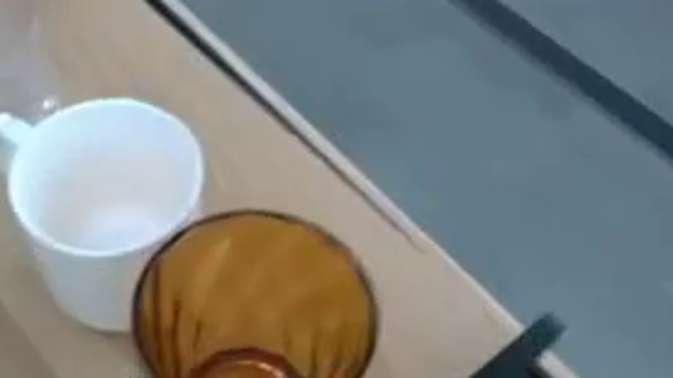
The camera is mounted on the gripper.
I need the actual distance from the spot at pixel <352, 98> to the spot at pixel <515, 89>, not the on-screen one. roughly 367 millimetres
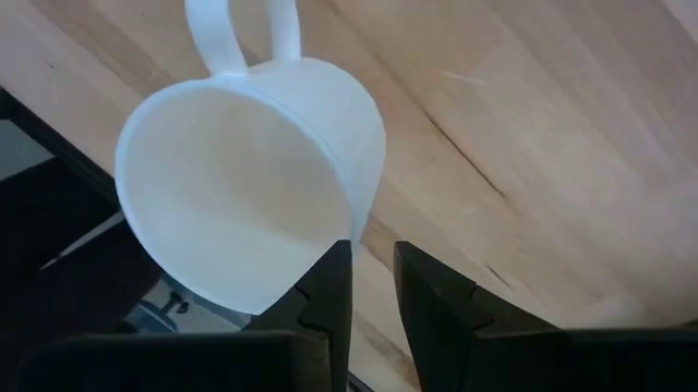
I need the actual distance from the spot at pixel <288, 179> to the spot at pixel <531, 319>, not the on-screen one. roughly 120 millimetres
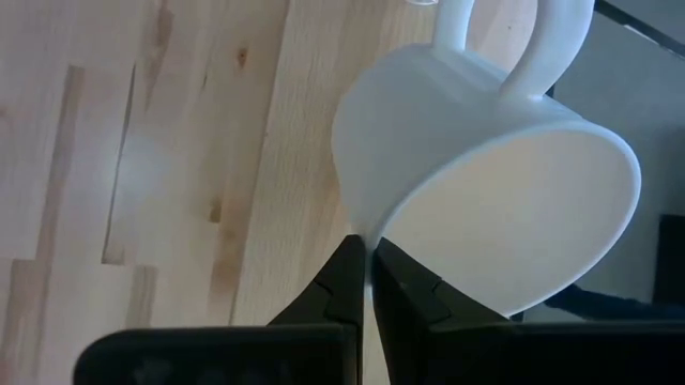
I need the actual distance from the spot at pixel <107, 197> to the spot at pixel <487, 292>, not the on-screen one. roughly 292 millimetres
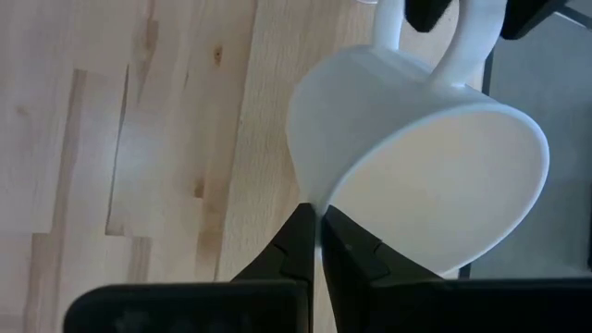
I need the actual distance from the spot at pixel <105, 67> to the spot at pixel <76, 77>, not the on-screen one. roughly 27 millimetres
